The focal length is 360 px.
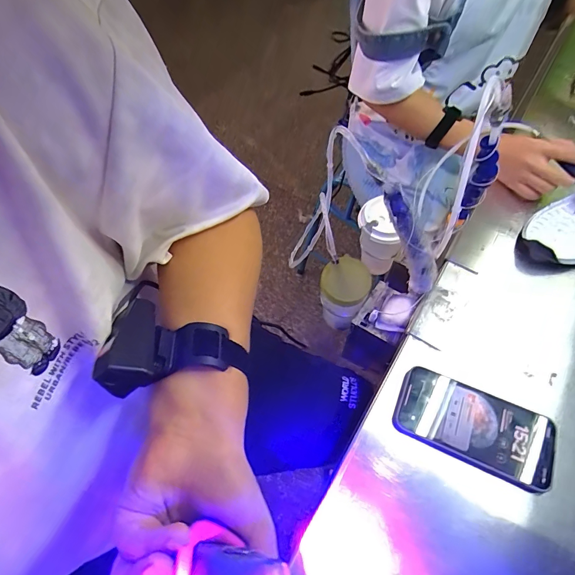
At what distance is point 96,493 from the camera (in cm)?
29.5

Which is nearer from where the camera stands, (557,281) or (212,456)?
(212,456)

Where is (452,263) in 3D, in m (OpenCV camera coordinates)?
(0.237, -0.035, 0.514)

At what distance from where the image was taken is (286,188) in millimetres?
1734

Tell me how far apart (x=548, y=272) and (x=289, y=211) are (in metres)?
1.336

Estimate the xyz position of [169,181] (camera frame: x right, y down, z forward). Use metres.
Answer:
(-0.080, -0.071, 0.243)

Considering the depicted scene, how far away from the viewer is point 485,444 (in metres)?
0.386

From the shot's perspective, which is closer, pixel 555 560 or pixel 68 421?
pixel 68 421

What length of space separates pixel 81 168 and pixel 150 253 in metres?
0.115

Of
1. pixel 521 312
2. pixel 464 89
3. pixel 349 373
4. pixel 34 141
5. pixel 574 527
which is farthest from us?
pixel 464 89

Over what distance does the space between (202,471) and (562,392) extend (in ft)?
1.407

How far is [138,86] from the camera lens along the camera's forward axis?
0.601 ft

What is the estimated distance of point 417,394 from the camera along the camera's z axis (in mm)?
416

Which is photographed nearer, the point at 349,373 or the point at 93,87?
the point at 93,87

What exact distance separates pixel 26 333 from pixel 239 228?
183 millimetres

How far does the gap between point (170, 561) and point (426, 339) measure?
374mm

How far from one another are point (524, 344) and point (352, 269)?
0.243 metres

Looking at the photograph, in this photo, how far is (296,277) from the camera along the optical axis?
4.718 feet

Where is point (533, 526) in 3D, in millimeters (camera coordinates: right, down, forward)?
(249, 243, 364)

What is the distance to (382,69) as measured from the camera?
1.869 feet

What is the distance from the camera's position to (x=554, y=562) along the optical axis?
345 millimetres

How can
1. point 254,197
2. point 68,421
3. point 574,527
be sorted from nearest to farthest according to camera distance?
point 68,421 < point 254,197 < point 574,527

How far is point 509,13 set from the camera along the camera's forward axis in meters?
0.591
